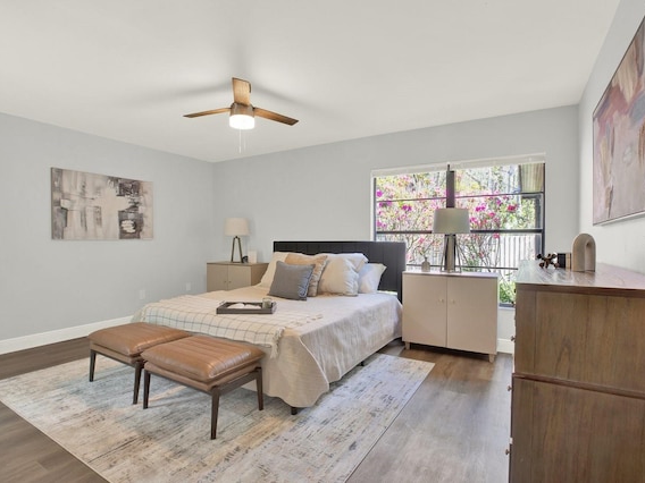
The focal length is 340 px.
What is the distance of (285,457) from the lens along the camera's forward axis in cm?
191

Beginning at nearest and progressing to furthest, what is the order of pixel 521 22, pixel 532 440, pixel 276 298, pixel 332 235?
pixel 532 440
pixel 521 22
pixel 276 298
pixel 332 235

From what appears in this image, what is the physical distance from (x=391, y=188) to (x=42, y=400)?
4033mm

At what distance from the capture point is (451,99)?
10.7ft

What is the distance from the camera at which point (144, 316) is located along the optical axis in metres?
3.26

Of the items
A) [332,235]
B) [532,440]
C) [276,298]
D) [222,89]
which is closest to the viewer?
[532,440]

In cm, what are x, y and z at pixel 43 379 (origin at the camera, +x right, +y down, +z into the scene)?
(-240, 119, 297)

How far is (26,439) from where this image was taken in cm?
210

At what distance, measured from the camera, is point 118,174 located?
4692 millimetres

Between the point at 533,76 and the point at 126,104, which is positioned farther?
the point at 126,104

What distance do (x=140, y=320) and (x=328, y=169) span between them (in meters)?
2.99

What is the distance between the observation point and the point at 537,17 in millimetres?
2044

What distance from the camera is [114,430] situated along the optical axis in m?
2.18

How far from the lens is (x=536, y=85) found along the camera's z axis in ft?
9.69

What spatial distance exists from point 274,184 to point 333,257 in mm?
1937

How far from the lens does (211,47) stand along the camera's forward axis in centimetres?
236

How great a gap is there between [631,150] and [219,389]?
250cm

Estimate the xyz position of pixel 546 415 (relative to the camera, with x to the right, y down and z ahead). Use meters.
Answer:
(0.73, 0.57, 1.11)

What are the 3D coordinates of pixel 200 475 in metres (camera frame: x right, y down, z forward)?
(-0.63, 1.20, 1.76)

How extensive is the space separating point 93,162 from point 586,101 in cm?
542

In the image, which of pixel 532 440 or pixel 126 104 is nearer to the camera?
pixel 532 440

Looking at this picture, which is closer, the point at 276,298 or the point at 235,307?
the point at 235,307

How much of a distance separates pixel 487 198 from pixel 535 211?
493 mm
